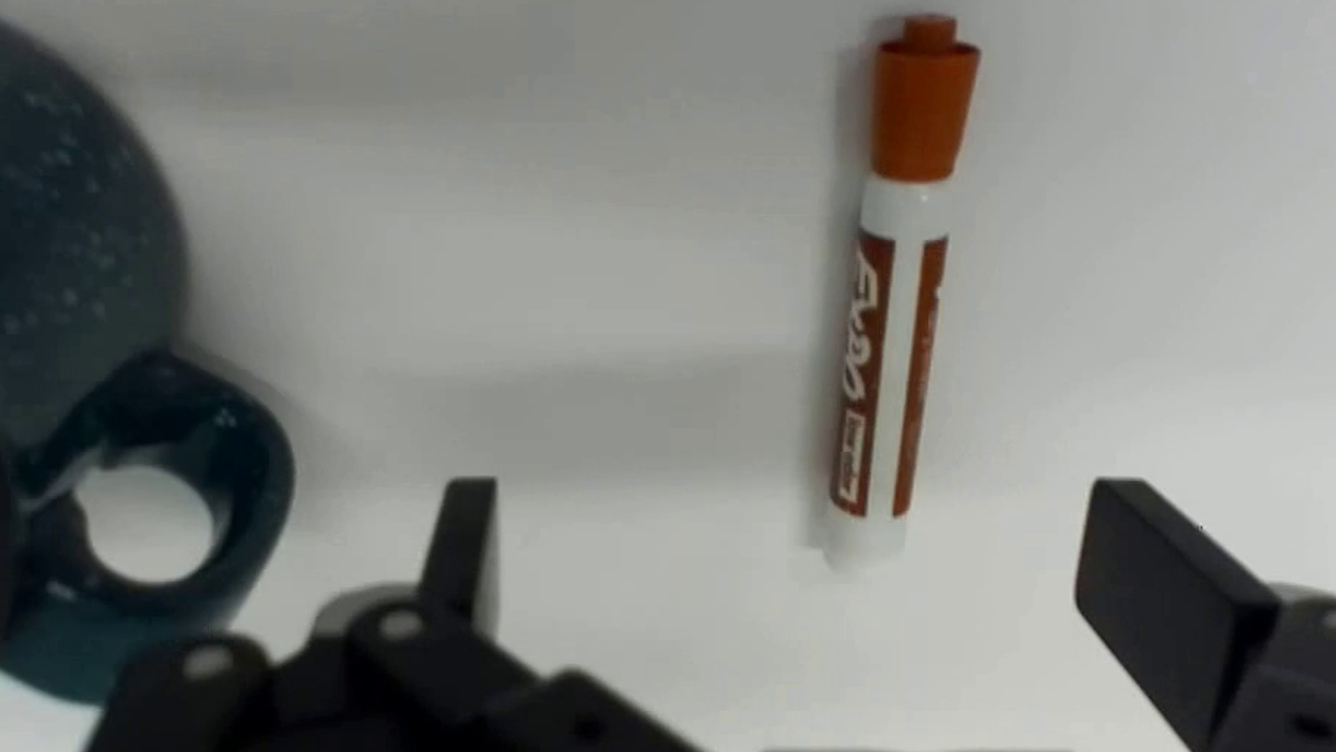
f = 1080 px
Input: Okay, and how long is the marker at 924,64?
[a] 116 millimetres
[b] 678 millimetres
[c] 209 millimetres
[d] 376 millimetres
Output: [a]
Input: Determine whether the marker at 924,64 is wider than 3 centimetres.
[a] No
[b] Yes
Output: [a]
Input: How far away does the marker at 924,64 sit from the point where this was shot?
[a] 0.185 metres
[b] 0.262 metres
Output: [a]
